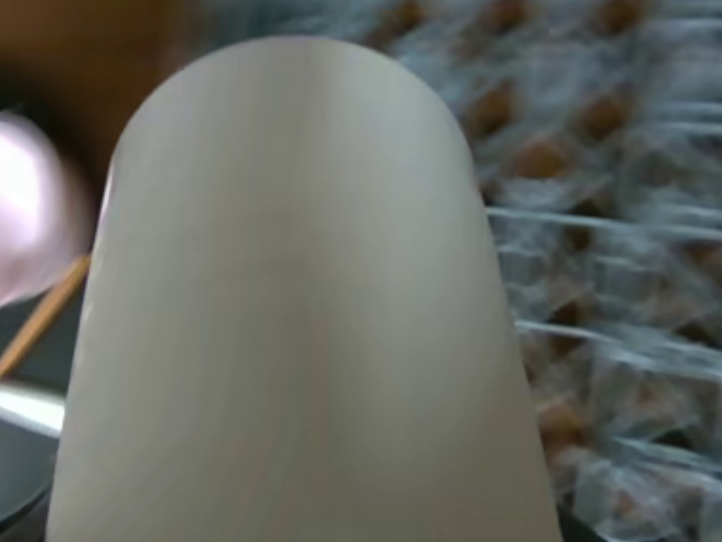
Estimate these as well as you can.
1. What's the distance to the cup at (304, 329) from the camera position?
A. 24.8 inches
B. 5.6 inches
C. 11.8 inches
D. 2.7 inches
D
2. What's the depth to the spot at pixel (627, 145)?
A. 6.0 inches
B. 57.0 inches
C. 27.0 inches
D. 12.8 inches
D
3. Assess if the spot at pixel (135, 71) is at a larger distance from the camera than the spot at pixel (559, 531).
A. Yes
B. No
A
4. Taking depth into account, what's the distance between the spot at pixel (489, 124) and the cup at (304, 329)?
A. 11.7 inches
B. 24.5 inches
A
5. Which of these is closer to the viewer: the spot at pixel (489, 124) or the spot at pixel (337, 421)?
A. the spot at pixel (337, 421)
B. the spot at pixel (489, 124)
A
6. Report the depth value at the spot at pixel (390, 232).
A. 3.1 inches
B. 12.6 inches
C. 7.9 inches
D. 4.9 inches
A
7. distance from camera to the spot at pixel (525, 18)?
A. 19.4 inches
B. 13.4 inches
B
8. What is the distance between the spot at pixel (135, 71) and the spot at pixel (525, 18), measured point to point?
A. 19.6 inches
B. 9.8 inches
B
